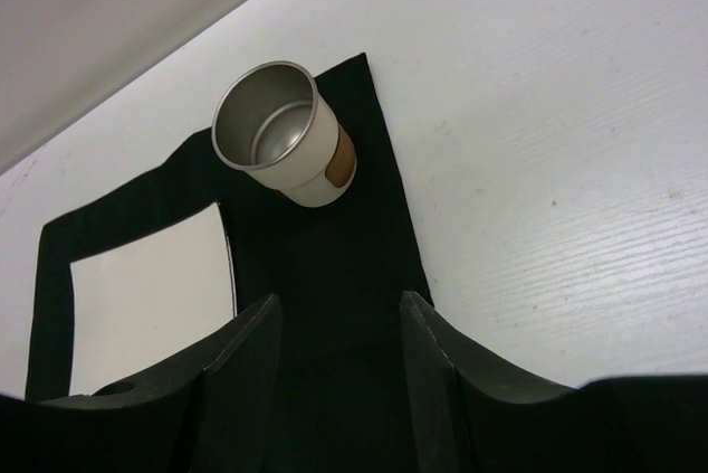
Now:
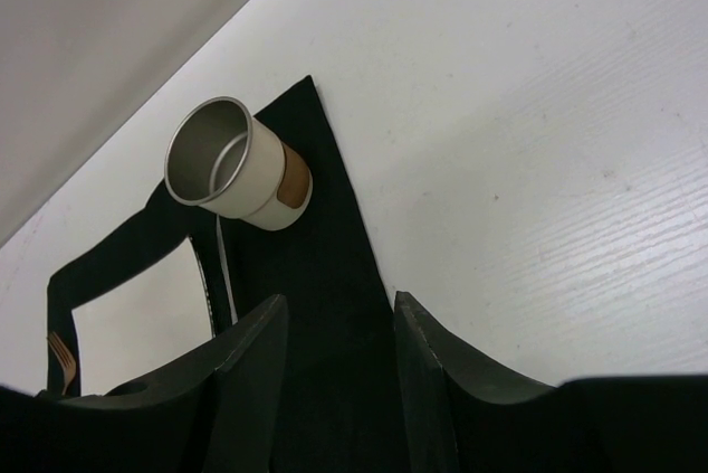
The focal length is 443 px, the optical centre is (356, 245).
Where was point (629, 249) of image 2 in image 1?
[688, 271]
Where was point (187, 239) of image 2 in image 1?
[214, 204]
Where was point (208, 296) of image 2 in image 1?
[232, 269]
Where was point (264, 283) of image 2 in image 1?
[294, 260]
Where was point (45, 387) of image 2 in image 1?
[28, 343]
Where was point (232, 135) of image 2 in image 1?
[284, 102]
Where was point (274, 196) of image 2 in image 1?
[322, 173]
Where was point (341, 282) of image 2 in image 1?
[380, 268]
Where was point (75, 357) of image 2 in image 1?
[68, 313]
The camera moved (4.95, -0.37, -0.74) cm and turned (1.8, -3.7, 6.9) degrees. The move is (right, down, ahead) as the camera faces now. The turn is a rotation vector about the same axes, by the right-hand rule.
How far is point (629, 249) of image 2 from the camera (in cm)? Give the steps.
In image 1: (688, 271)
Lens distortion: small
Corrected for the turn = (688, 271) rotated by (-1.8, 3.7, -6.9) degrees = (737, 243)
Disparity in x = 737 − 629 = 108 px
Pixels from centre = 737 − 356 = 381 px
Depth = (focal length × move right − pixels from centre × move ahead) ÷ disparity = (443 × 4.95 − 381 × (-0.74)) ÷ 108 = (2192.85 − (-281.94)) ÷ 108 = 2474.79 ÷ 108 = 22.9 cm
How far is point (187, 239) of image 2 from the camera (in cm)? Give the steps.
In image 1: (214, 204)
Lens distortion: small
Corrected for the turn = (214, 204) rotated by (-1.8, 3.7, -6.9) degrees = (242, 234)
Disparity in x = 242 − 187 = 55 px
Pixels from centre = 242 − 356 = -114 px
Depth = (focal length × move right − pixels from centre × move ahead) ÷ disparity = (443 × 4.95 − (-114) × (-0.74)) ÷ 55 = (2192.85 − 84.36) ÷ 55 = 2108.49 ÷ 55 = 38.3 cm
